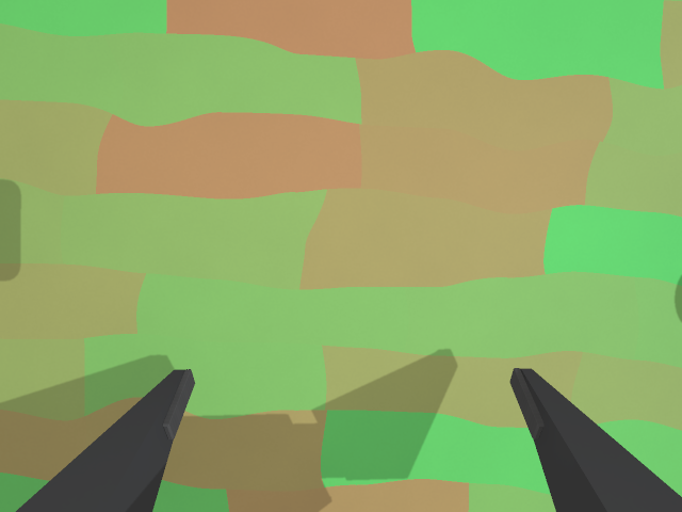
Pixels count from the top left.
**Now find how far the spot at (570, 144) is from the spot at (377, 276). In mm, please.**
72

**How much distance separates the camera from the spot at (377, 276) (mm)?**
132

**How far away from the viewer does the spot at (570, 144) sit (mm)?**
132

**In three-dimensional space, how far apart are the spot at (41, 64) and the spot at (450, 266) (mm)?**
135

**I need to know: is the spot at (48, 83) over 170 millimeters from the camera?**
No.

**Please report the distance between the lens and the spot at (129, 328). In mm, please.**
130

